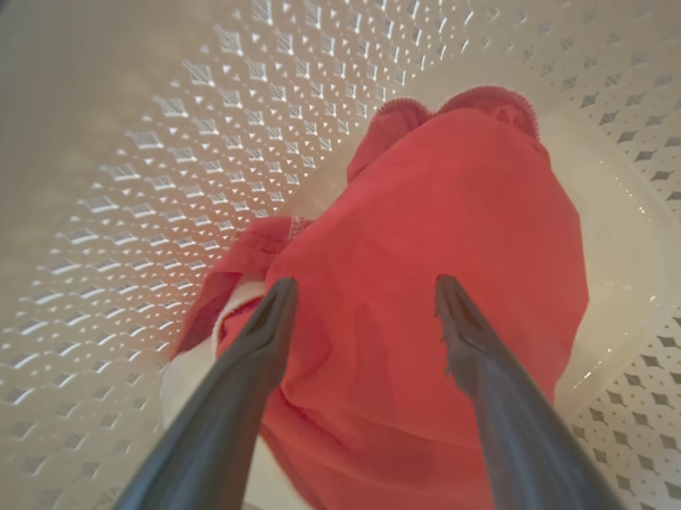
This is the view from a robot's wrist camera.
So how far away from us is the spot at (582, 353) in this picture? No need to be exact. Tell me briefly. 0.18 meters.
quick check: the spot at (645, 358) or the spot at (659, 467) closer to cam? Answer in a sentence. The spot at (659, 467) is closest.
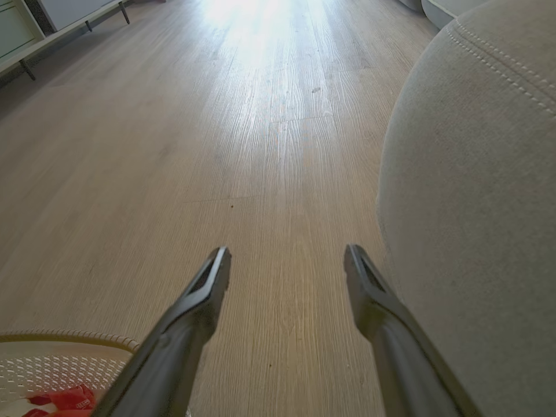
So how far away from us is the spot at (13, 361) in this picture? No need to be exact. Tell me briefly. 0.28 meters.
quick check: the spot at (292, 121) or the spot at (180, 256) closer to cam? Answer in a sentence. The spot at (180, 256) is closest.
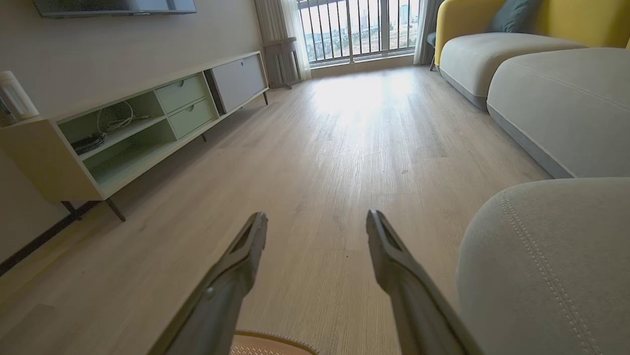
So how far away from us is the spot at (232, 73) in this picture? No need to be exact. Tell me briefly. 1.96 meters.
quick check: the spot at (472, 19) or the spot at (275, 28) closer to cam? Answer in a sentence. The spot at (472, 19) is closest.
